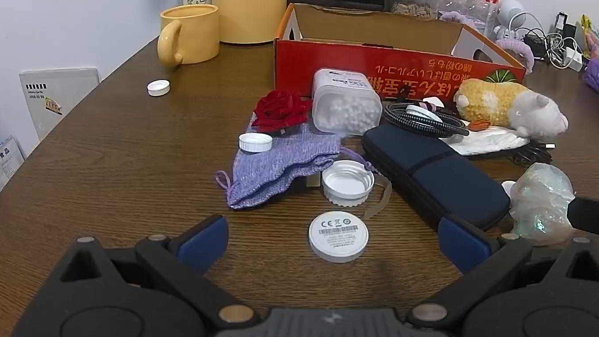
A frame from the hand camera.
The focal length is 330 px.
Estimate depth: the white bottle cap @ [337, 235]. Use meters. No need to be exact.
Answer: 0.22 m
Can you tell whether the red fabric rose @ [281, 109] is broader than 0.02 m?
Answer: yes
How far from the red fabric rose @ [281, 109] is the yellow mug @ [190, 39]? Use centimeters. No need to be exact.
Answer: 25 cm
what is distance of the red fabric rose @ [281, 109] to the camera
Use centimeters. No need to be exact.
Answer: 31 cm
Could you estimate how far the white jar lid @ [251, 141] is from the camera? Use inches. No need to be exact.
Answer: 11 in
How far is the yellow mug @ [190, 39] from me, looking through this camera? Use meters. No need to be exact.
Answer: 0.45 m
